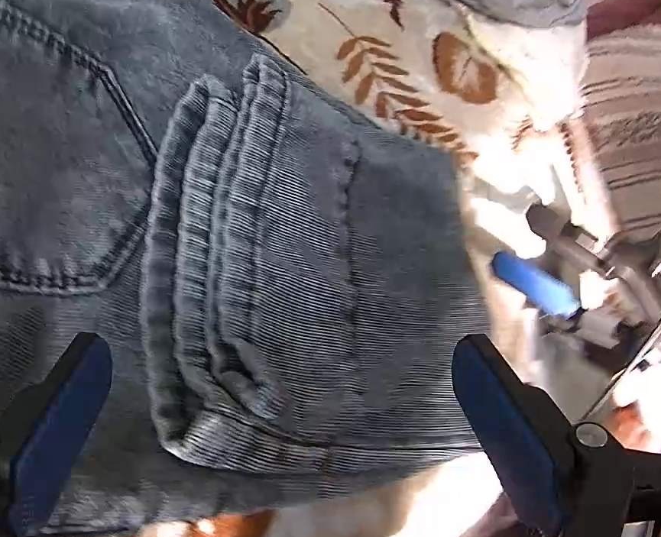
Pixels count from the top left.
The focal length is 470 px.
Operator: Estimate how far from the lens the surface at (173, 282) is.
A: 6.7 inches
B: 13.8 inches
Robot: A
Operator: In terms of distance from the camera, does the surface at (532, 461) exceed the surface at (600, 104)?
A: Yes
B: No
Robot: B
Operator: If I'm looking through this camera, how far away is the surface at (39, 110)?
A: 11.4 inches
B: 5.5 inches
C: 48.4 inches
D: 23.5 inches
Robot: B
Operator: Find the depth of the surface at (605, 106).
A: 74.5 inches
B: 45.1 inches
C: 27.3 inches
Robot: C
